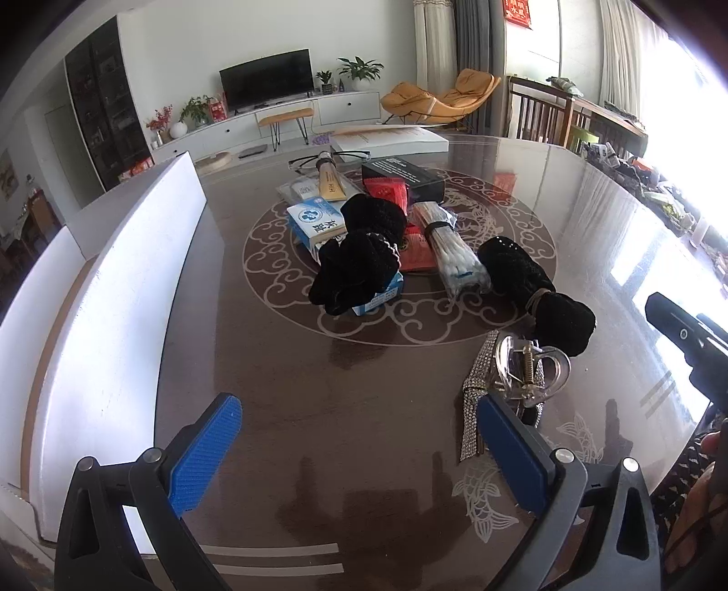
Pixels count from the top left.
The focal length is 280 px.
the spot at pixel (300, 135) depth from viewpoint	2.26 meters
camera-to-spot at pixel (230, 242) distance	0.30 meters
farther target (the spot at pixel (329, 368), the spot at pixel (463, 532))	the spot at pixel (329, 368)
